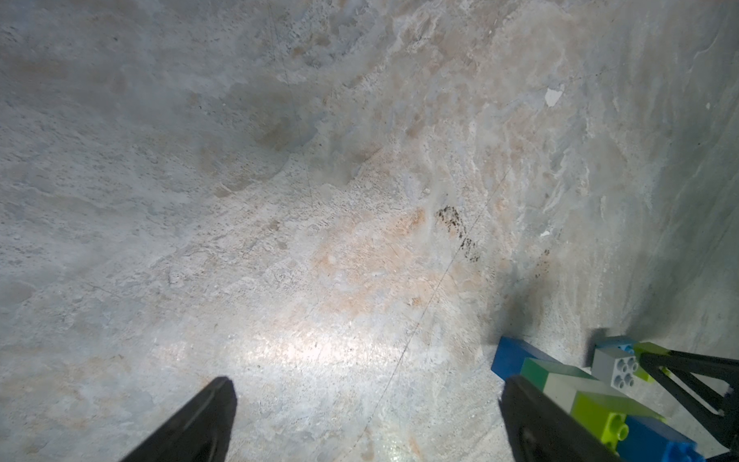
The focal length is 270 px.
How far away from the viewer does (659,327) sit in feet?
1.125

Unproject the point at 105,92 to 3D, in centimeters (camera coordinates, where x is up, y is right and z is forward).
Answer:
(6.7, -13.7, 14.1)

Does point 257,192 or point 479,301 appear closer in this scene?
point 257,192

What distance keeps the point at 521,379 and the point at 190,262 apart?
17.6 centimetres

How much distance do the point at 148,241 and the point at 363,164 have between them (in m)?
0.136

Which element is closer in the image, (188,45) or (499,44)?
(188,45)

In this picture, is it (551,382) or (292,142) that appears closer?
(292,142)

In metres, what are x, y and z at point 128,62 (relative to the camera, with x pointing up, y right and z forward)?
(0.083, -0.126, 0.142)

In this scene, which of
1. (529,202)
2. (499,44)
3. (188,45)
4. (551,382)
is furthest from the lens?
(529,202)

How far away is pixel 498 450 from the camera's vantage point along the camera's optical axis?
0.897 ft

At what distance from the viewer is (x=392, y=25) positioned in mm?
185

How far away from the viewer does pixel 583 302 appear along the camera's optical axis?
0.945ft

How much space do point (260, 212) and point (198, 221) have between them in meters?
0.035

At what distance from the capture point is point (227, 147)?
163 millimetres

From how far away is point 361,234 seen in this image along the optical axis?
197mm

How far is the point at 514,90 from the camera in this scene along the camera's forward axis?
226 mm

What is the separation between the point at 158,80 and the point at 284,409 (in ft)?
0.682

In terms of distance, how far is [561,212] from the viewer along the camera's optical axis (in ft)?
0.855

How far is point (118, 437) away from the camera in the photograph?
0.535ft

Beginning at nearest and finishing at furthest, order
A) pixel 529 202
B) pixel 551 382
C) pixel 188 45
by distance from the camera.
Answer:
pixel 188 45, pixel 551 382, pixel 529 202

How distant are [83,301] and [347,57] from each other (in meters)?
0.203

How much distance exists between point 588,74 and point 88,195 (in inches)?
15.05

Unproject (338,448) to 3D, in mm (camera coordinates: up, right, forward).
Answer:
(-159, -24, 214)
